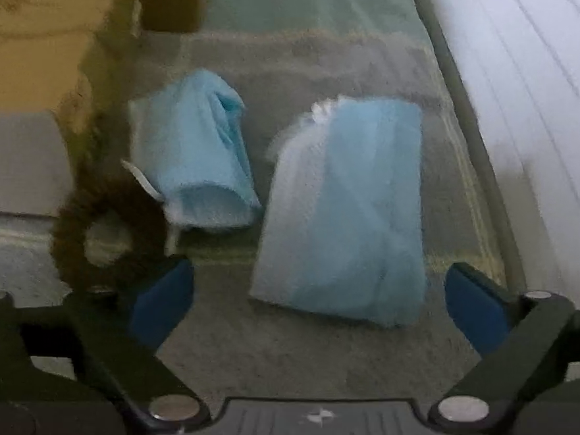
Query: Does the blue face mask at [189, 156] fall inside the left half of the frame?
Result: yes
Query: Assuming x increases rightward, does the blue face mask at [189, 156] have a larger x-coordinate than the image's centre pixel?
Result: no
